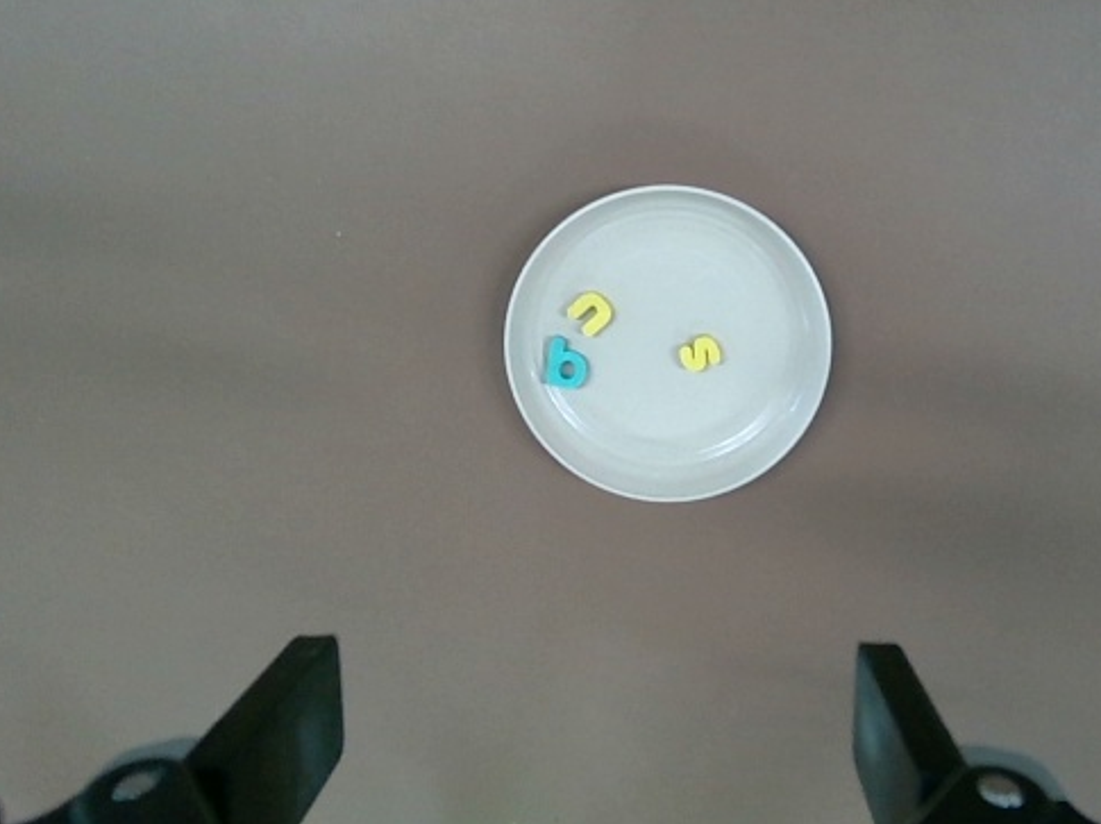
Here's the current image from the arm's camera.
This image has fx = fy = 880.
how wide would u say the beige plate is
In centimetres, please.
20.0 cm
